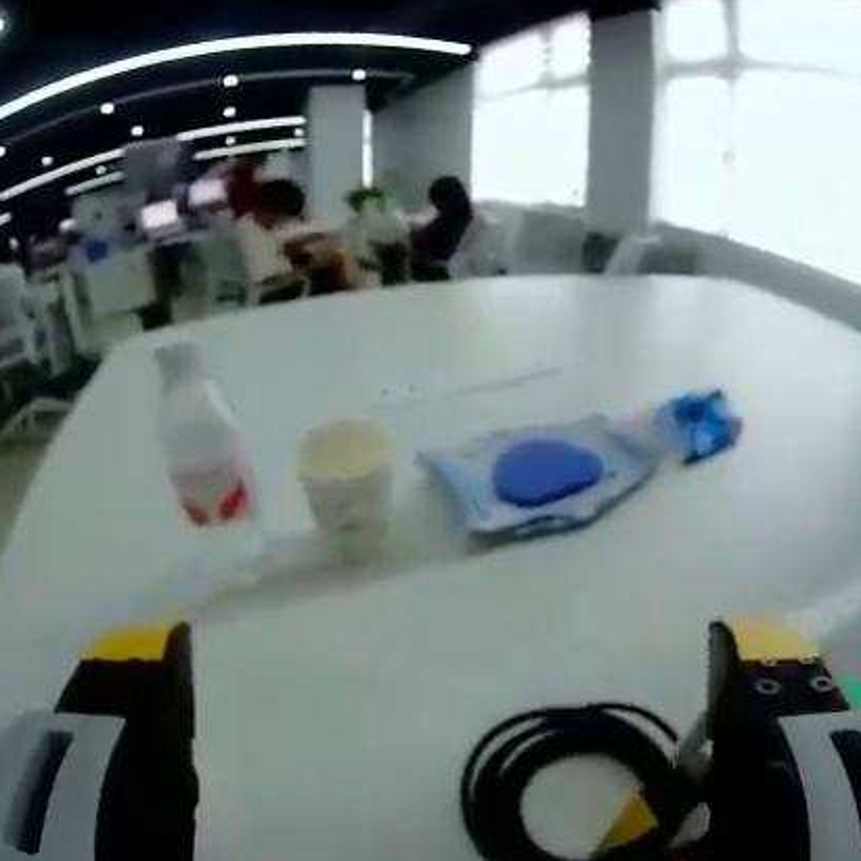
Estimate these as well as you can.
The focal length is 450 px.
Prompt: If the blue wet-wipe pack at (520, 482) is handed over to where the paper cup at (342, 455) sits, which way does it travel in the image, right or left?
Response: Left

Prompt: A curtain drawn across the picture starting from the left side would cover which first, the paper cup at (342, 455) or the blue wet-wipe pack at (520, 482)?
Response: The paper cup

